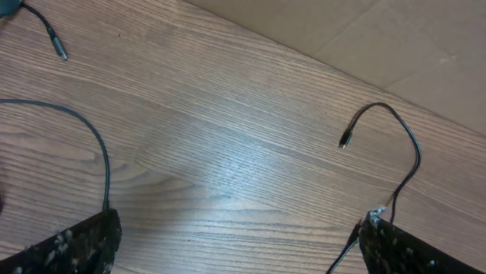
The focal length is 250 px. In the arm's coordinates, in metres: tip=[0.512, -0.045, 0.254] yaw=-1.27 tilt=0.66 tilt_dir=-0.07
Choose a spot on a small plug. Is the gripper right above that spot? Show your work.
Small plug: pixel (346, 135)
Going straight down, the gripper lands at: (191, 190)
Offset right in the image ≈ 0.251 m
Offset up in the image ≈ 0.090 m
Image right, in the arm's axes = (cos(yaw), sin(yaw)) = (cos(-1.27), sin(-1.27)) = (0.296, -0.955)
Image up, in the arm's axes = (-sin(yaw), cos(yaw)) = (0.955, 0.296)
Move = offset right × image right + offset up × image up = 0.251 × (0.296, -0.955) + 0.090 × (0.955, 0.296) = (0.160, -0.213) m
Goal = tip + move = (0.512, -0.045) + (0.160, -0.213) = (0.672, -0.258) m
Distance to move = √(0.160² + (-0.213)²) = 0.266 m
Lined up (within 0.02 m)? 0.266 ≥ 0.02, so no
